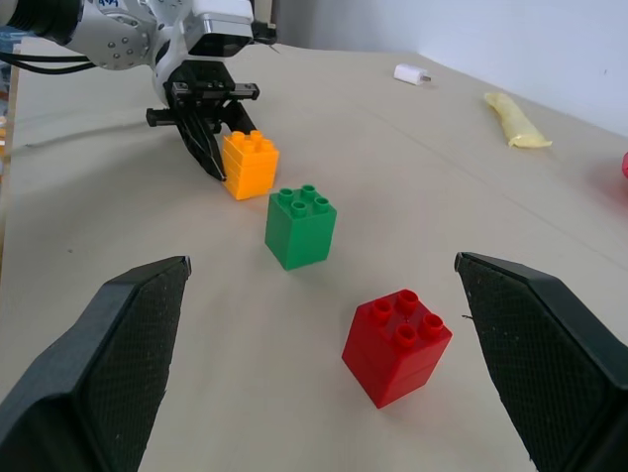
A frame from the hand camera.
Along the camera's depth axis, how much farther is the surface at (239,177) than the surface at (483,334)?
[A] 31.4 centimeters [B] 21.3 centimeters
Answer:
B
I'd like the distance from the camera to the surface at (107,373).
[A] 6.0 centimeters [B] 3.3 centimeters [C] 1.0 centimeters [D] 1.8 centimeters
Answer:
A
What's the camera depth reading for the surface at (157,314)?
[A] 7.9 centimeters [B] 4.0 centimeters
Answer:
A
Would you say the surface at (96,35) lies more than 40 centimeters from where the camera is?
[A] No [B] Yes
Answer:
A
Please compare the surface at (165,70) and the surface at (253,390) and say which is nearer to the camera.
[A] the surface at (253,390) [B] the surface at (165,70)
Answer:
A
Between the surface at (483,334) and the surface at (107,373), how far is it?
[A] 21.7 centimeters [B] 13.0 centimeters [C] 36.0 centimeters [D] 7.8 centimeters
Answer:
D
